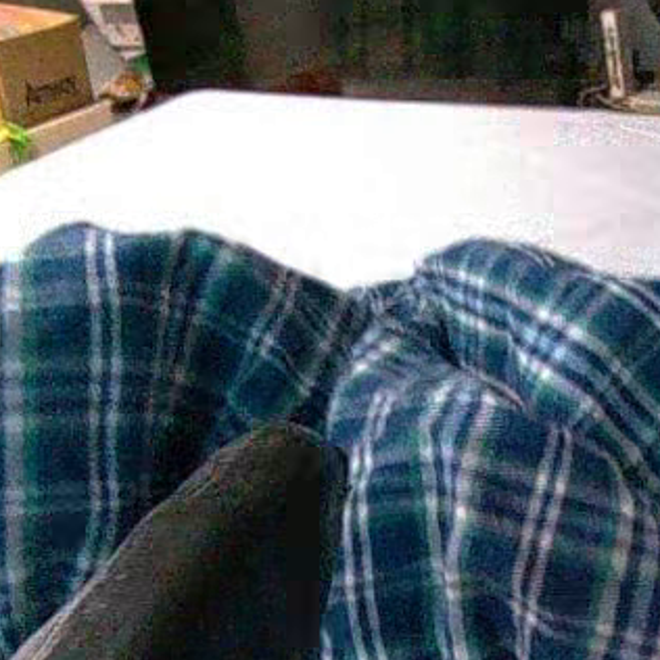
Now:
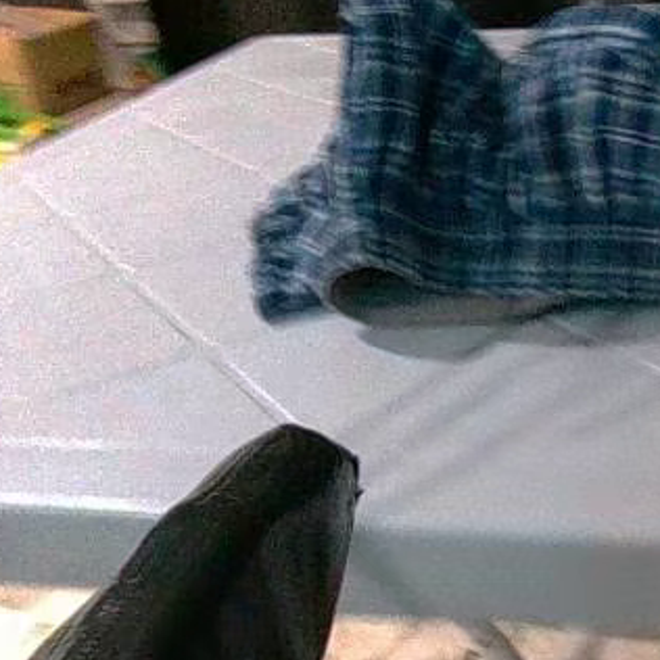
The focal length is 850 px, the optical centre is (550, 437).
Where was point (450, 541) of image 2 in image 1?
out of view
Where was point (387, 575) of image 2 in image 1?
out of view
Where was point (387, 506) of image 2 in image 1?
out of view
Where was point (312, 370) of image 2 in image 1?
out of view
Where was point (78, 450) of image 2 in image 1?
out of view
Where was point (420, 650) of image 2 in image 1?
out of view
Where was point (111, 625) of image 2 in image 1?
on the gripper
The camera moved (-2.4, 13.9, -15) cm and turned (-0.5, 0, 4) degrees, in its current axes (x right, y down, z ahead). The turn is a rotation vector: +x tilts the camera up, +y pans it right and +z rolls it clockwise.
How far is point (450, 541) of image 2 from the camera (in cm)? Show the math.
Same point in image 1: out of view, so can't triangulate
Estimated depth ≈ 21.8 cm
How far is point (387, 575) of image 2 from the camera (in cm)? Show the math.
Same point in image 1: out of view, so can't triangulate
Estimated depth ≈ 22.3 cm
